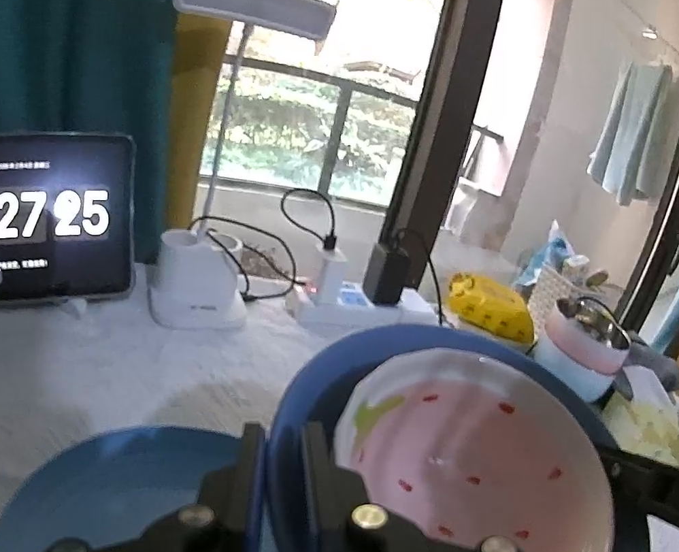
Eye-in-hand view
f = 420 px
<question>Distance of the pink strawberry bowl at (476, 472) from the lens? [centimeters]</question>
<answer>~16.2 cm</answer>
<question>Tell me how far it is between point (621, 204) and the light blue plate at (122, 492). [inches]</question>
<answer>~77.9 in</answer>
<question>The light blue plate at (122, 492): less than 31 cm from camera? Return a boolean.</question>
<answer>true</answer>
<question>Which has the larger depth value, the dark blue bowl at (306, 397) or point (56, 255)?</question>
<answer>point (56, 255)</answer>
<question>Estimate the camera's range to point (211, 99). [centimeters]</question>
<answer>~40.9 cm</answer>
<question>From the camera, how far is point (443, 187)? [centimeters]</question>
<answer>~65.6 cm</answer>
